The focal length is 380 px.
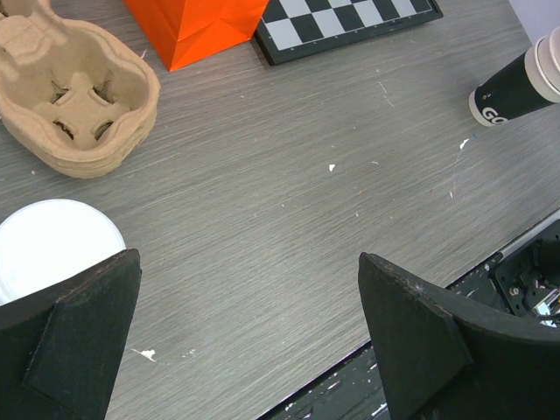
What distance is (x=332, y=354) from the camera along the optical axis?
0.40 metres

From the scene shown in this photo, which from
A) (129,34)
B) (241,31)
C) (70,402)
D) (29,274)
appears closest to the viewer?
(70,402)

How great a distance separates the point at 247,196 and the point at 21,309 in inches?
12.50

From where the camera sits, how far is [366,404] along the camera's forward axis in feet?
1.30

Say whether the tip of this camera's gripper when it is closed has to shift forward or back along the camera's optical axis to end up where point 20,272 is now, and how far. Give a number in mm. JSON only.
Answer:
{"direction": "forward", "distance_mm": 94}

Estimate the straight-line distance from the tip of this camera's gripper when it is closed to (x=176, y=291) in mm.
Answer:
220

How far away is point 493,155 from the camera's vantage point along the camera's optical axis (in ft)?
1.90

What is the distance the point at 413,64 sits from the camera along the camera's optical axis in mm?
554

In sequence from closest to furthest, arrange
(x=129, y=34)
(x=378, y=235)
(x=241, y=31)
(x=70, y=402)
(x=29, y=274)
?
(x=70, y=402) < (x=29, y=274) < (x=129, y=34) < (x=241, y=31) < (x=378, y=235)

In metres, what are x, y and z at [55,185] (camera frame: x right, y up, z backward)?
(-0.199, 0.021, -0.321)

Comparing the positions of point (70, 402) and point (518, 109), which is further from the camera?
point (518, 109)

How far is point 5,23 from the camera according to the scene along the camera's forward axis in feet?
0.85

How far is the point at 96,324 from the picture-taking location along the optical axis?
0.340ft

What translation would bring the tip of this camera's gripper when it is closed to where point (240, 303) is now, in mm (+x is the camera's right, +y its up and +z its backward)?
(-27, -72, -218)

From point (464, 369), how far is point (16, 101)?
317 millimetres

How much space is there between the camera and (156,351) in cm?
32.5

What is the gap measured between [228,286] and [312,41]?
30.6 centimetres

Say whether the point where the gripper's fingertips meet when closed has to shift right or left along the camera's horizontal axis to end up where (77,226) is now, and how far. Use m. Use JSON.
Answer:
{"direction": "left", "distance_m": 0.134}

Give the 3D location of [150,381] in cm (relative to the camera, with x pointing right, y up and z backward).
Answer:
(-11.3, -14.8, -31.7)

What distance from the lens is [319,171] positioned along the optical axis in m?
0.44

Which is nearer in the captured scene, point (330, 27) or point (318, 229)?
point (318, 229)

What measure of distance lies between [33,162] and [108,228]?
0.11 meters

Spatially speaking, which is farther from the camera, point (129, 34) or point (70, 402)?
point (129, 34)

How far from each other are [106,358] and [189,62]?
1.175 ft

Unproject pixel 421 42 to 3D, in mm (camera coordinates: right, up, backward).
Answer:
(208, 248, -573)

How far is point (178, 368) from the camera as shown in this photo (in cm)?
33.0

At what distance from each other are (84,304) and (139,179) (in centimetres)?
27.6
